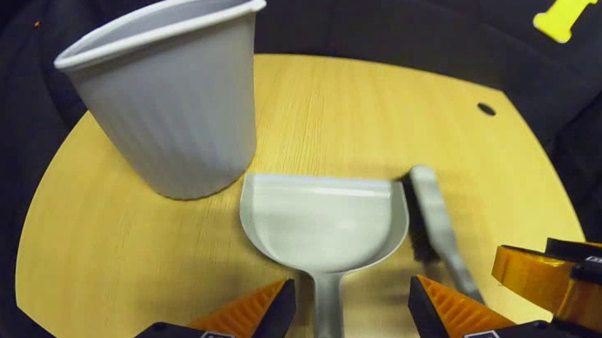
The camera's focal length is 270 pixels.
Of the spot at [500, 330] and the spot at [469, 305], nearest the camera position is the spot at [500, 330].
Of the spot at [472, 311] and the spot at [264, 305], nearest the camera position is the spot at [472, 311].
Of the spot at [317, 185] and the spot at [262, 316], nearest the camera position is the spot at [262, 316].
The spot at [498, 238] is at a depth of 13.4 inches.
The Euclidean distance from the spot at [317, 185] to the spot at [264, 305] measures 10.7 inches.
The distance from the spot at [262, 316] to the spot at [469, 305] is 4.1 inches.
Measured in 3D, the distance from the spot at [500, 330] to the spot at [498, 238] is 15.2 inches.
